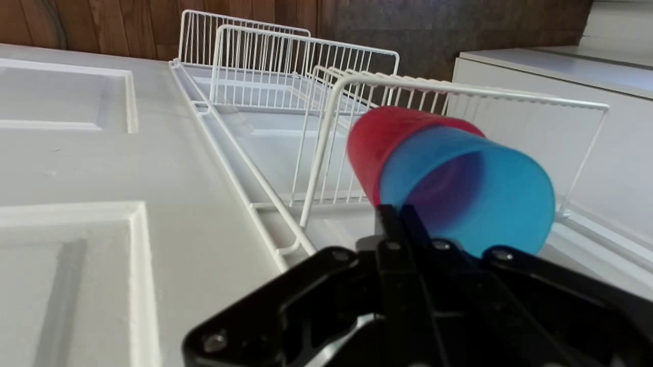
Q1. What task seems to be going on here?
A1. Handling stacked cups near a rack

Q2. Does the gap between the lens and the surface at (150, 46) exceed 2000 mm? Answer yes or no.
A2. no

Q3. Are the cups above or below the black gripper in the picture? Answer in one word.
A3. Above

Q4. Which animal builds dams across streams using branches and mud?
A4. A beaver

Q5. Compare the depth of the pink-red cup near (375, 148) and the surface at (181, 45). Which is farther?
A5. the surface at (181, 45)

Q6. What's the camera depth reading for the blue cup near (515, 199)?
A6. 186 mm

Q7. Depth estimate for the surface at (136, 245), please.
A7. 246 mm

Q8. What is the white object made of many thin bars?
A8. It is a wire rack.

